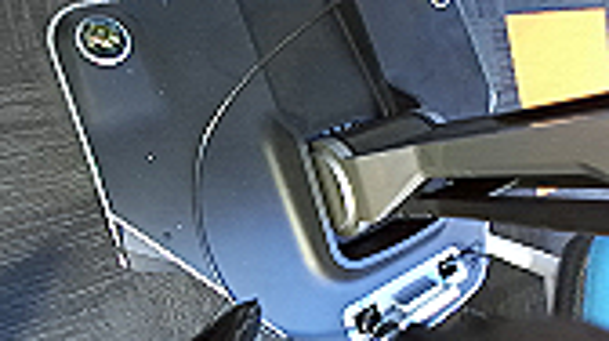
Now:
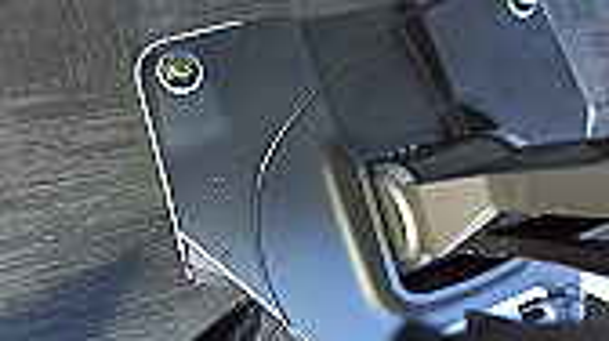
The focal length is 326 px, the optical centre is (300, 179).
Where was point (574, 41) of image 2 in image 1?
[479, 36]
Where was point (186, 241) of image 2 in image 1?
[119, 223]
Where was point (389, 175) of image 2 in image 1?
[328, 149]
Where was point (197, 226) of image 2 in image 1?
[131, 208]
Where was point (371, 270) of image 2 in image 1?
[313, 241]
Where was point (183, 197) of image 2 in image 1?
[114, 177]
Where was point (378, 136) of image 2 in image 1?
[316, 114]
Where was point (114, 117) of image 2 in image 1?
[20, 93]
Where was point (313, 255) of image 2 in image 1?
[257, 231]
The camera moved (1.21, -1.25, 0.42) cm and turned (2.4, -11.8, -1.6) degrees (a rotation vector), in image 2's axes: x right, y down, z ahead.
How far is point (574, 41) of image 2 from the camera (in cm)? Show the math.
Match in image 1: (479, 36)
Lens distortion: small
With the camera's turn undone = (479, 36) rotated by (-2.4, 11.8, 1.6) degrees = (579, 38)
Shift in x = 579 − 574 = 5 px, too small to triangulate
Depth by eye ≈ 94.4 cm
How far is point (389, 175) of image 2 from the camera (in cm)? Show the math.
Match in image 1: (328, 149)
Lens distortion: small
With the camera's turn undone = (328, 149) rotated by (-2.4, 11.8, 1.6) degrees = (398, 164)
Shift in y = 164 − 175 = -11 px
Pixels from centre = 164 − 179 = -15 px
Depth = (focal length × move down − pixels from centre × move ahead) / shift = (326 × (-1.25) − (-15) × 0.42) / (-11) = (-407.5 − (-6.3)) / (-11) = -401.2 / (-11) = 36.5 cm
